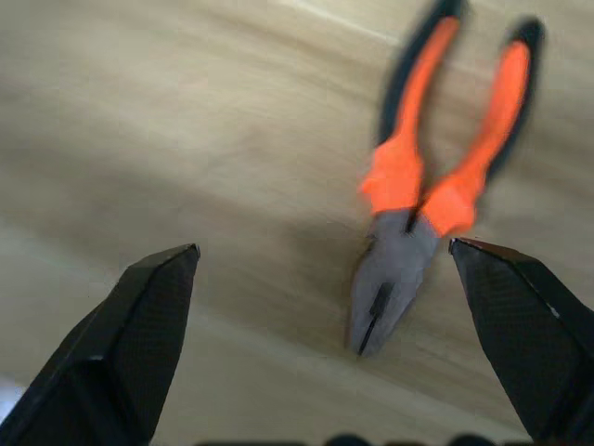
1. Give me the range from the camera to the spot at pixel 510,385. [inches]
3.1 inches, roughly.
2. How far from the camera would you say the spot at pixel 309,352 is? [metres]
About 0.141 metres.
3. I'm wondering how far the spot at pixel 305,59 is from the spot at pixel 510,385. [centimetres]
They're about 13.4 centimetres apart.
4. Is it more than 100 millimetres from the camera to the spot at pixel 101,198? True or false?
True.
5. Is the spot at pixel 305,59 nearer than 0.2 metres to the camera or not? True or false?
True.
